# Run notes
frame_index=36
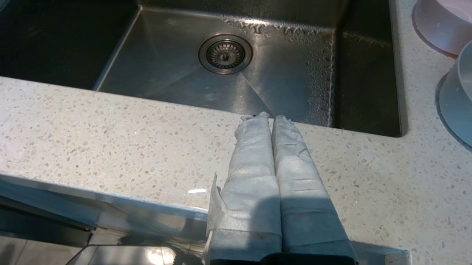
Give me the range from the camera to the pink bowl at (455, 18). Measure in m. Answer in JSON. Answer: {"answer_m": 0.281}
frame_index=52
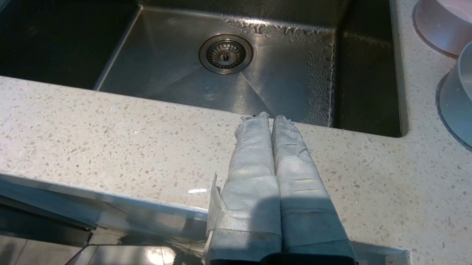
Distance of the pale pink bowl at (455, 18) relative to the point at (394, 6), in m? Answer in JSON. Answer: {"answer_m": 0.066}
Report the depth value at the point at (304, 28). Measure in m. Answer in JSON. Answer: {"answer_m": 0.581}
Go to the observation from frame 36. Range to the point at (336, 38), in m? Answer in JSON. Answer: {"answer_m": 0.554}
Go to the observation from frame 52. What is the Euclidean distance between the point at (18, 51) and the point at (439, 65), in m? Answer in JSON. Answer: {"answer_m": 0.548}
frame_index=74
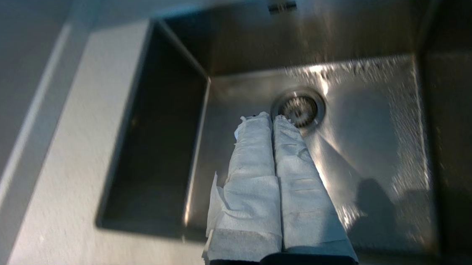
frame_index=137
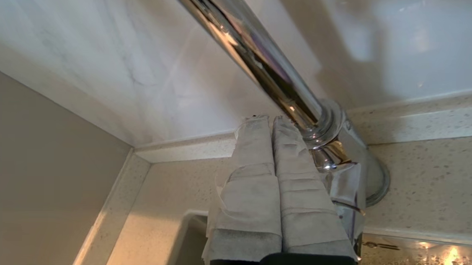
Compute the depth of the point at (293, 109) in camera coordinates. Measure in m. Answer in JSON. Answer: {"answer_m": 0.168}
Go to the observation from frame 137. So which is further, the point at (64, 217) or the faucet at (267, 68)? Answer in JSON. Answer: {"answer": "point at (64, 217)"}
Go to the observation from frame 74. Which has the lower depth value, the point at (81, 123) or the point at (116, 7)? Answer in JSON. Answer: {"answer": "point at (81, 123)"}
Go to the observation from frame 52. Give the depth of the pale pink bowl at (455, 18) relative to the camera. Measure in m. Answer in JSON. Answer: {"answer_m": 0.280}
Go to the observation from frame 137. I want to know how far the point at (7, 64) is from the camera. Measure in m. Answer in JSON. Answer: {"answer_m": 0.369}
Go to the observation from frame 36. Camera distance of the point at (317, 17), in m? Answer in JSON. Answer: {"answer_m": 0.559}
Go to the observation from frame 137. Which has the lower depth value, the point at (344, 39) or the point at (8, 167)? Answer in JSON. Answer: {"answer": "point at (344, 39)"}
